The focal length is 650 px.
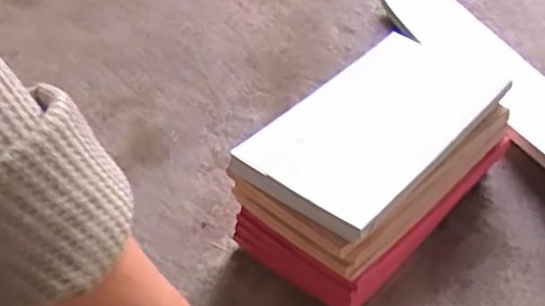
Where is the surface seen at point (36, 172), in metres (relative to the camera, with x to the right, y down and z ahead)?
(-0.087, 0.007, 0.239)

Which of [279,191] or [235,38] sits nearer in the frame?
[279,191]

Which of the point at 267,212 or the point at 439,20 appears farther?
the point at 439,20

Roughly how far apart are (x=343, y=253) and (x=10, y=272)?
0.397 meters

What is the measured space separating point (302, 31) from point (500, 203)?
44.7 cm

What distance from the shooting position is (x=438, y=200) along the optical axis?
645 millimetres

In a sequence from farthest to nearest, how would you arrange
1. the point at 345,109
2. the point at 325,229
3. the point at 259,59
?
the point at 259,59
the point at 345,109
the point at 325,229

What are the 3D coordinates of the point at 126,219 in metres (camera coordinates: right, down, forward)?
(-0.059, 0.027, 0.262)

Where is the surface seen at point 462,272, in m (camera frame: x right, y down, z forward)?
(0.198, 0.125, 0.677)

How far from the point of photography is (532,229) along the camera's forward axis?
0.704 metres

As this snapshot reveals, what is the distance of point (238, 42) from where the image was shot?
1.034 metres

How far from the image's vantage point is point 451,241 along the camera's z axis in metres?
0.730

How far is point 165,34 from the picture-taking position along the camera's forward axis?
1.046m

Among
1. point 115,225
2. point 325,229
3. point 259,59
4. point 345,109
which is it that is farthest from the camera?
point 259,59

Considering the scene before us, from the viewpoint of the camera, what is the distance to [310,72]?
939mm

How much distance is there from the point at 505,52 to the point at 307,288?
494 mm

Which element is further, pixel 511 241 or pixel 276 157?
pixel 511 241

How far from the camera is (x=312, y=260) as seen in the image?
2.035ft

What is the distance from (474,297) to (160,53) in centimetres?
61.2

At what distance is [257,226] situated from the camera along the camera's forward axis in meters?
0.661

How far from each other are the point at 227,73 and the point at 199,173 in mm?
227

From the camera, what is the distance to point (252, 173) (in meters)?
0.616

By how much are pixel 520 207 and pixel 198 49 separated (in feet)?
1.760
